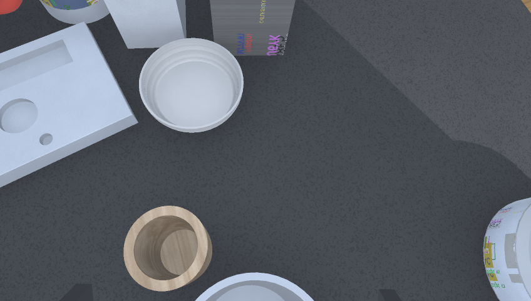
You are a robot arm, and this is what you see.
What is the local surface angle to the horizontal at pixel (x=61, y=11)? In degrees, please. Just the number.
89
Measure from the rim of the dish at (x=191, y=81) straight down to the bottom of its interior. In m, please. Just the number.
0.017
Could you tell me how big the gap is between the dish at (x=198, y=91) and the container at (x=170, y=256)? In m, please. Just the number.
0.053
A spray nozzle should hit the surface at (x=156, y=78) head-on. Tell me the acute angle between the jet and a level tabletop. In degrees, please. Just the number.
33
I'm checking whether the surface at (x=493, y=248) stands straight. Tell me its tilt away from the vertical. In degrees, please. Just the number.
0
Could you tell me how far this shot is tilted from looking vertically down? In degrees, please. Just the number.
19
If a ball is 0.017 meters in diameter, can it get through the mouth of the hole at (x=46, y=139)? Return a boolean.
False
